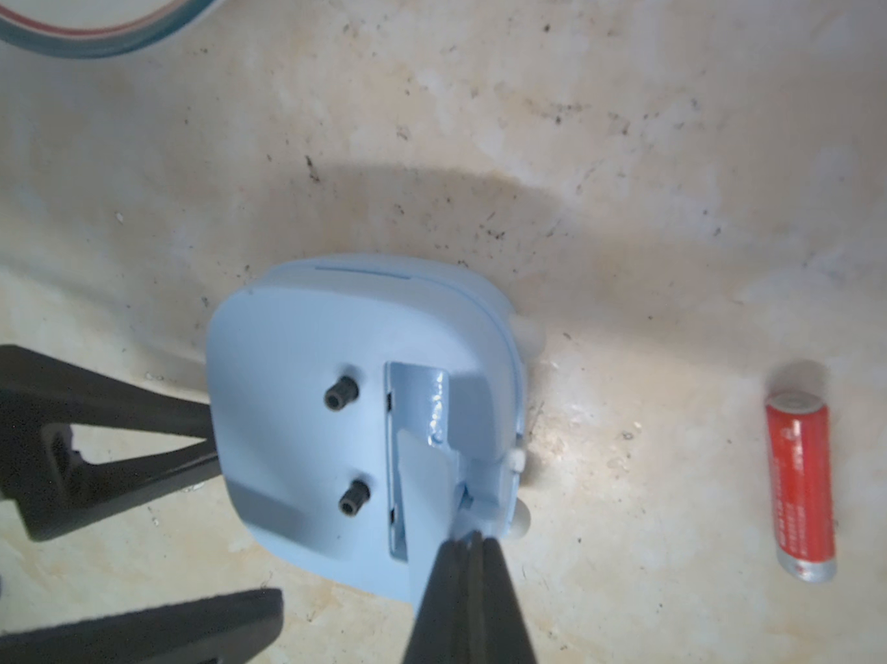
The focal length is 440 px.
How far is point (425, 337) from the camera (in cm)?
9.9
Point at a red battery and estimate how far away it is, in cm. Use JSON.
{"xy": [800, 485], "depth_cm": 11.4}
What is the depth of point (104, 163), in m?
0.167
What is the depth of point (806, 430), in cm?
11.0
